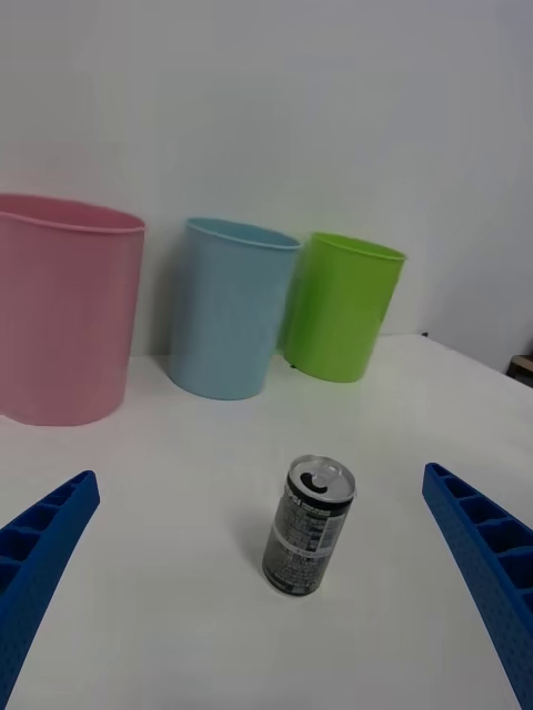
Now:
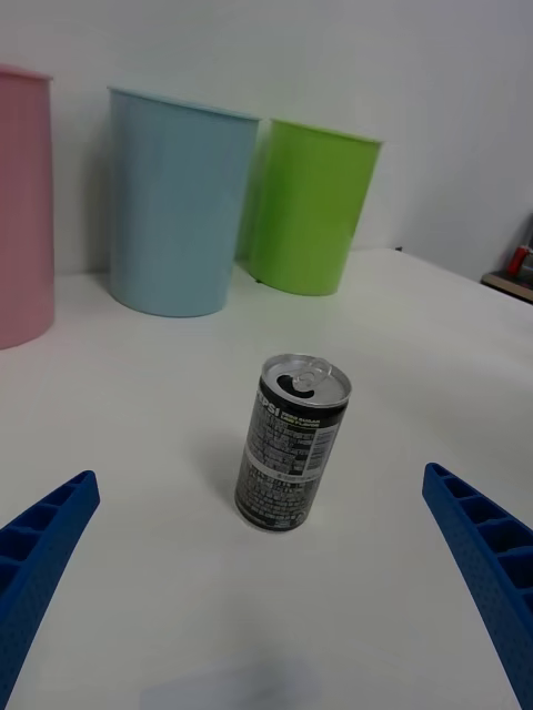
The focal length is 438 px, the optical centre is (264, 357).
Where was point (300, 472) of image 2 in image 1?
[314, 549]
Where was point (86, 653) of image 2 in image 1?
[149, 674]
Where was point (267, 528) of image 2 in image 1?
[286, 592]
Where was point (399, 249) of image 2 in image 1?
[425, 334]
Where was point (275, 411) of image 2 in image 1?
[298, 501]
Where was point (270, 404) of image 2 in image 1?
[294, 495]
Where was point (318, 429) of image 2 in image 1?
[329, 518]
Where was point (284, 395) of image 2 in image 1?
[304, 490]
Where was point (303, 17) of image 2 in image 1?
[342, 156]
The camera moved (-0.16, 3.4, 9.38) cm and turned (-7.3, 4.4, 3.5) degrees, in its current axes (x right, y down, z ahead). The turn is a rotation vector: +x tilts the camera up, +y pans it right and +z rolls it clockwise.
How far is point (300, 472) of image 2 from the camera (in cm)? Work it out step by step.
Match in image 1: (314, 549)
Lens distortion: small
Corrected for the turn = (314, 549) rotated by (7.3, -4.4, -3.5) degrees = (288, 483)
Parallax in x = 288 - 300 = -12 px
Pixels from centre = 288 - 264 = 24 px
Depth = (focal length * move right - pixels from centre * move ahead) / parallax = (438 * (-0.16) - 24 * 9.38) / (-12) = (-70.08 - 225.12) / (-12) = -295.2 / (-12) = 24.6 cm
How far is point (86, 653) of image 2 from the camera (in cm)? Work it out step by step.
Match in image 1: (149, 674)
Lens distortion: small
Corrected for the turn = (149, 674) rotated by (7.3, -4.4, -3.5) degrees = (140, 608)
Parallax in x = 140 - 86 = 54 px
Pixels from centre = 140 - 264 = -124 px
Depth = (focal length * move right - pixels from centre * move ahead) / parallax = (438 * (-0.16) - (-124) * 9.38) / 54 = (-70.08 - (-1163.12)) / 54 = 1093.04 / 54 = 20.2 cm
